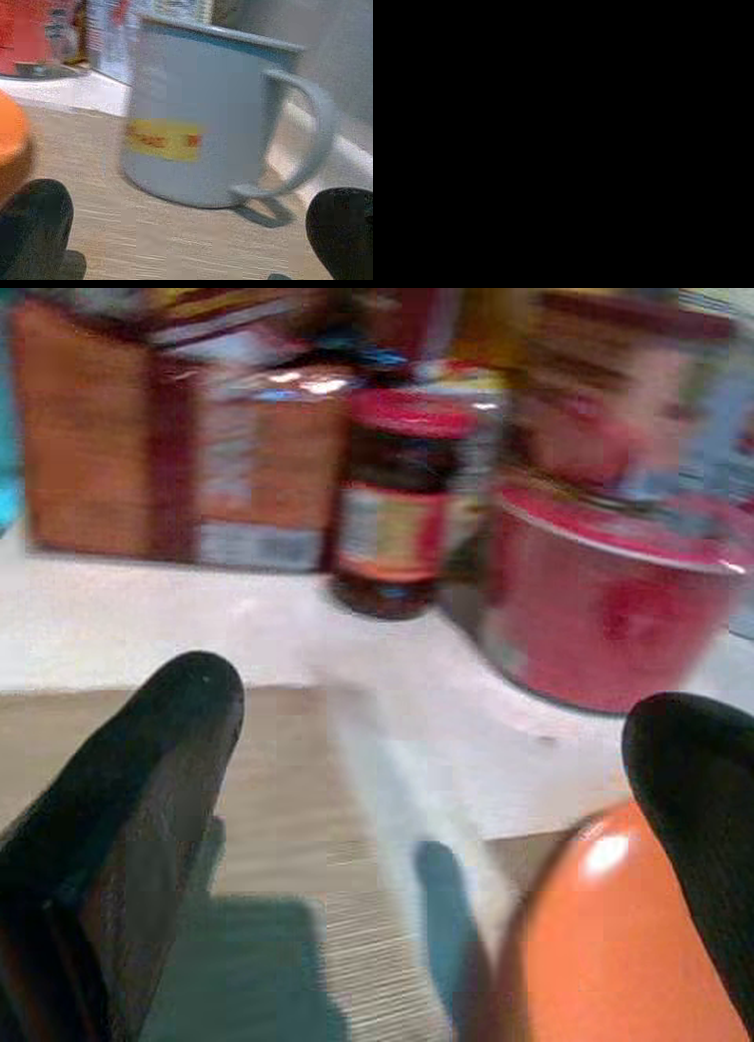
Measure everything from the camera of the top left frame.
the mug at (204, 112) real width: 9 centimeters
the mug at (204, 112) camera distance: 16 centimeters
